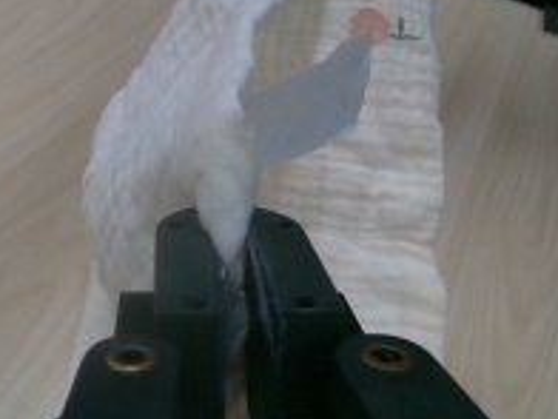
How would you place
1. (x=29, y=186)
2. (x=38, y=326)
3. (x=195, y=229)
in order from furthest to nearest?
(x=29, y=186) > (x=38, y=326) > (x=195, y=229)

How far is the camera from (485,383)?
0.819 feet

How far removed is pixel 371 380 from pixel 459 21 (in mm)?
452

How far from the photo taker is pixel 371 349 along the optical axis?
0.246 ft

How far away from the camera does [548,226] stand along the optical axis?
32.8 cm

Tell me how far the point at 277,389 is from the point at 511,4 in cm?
51.0

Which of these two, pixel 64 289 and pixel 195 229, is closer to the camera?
pixel 195 229

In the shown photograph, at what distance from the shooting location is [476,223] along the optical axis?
0.316 m

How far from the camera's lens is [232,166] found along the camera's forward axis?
0.103 metres

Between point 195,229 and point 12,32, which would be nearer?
point 195,229

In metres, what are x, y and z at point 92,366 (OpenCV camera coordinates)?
(-0.021, 0.018, 0.067)

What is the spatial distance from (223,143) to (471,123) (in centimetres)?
30.2

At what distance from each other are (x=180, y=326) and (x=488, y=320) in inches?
8.72

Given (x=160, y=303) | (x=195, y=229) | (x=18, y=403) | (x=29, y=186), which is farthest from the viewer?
(x=29, y=186)

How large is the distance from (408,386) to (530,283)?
24.7 cm

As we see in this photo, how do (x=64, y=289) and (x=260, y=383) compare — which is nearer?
(x=260, y=383)

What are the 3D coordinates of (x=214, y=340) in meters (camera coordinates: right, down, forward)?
(-0.008, 0.016, 0.077)

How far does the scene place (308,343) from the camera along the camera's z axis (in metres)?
0.078

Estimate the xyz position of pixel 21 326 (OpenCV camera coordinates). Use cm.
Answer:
(-9.3, 4.2, 21.0)

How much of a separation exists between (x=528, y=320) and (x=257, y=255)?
0.216 metres

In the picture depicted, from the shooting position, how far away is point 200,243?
9.6 centimetres

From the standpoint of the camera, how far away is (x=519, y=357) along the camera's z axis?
26.4 cm

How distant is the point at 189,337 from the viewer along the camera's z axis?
0.250 ft
